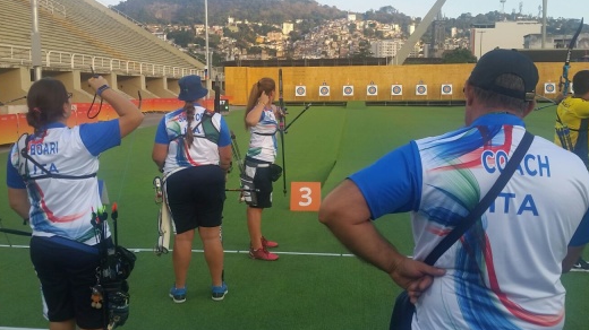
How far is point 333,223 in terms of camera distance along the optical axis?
1917mm

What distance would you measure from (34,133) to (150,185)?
28.8 feet

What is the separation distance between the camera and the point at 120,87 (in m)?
41.6

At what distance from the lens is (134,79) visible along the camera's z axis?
4311cm

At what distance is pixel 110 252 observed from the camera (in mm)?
3436

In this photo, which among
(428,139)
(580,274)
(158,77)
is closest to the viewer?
(428,139)

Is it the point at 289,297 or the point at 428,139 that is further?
the point at 289,297

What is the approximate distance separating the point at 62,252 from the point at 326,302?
9.20 feet

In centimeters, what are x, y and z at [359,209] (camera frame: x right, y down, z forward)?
(20, 13, 189)

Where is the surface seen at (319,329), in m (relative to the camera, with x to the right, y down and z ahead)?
(0.20, 1.30, 4.93)

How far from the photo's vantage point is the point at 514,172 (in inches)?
73.6

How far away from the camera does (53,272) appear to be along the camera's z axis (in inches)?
133

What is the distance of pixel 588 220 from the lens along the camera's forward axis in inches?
82.2

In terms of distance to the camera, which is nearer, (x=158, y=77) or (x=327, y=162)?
(x=327, y=162)

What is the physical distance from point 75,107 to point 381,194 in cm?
2094

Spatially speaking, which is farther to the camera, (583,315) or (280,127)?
(280,127)

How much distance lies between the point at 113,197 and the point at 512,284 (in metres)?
9.84

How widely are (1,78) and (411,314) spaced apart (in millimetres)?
29287

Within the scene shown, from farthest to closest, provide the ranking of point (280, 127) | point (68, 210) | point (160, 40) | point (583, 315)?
point (160, 40), point (280, 127), point (583, 315), point (68, 210)

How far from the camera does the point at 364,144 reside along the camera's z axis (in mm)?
18642

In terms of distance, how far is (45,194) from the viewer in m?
3.34

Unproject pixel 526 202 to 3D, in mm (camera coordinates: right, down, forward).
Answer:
(690, 113, 1874)

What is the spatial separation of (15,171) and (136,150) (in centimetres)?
1448
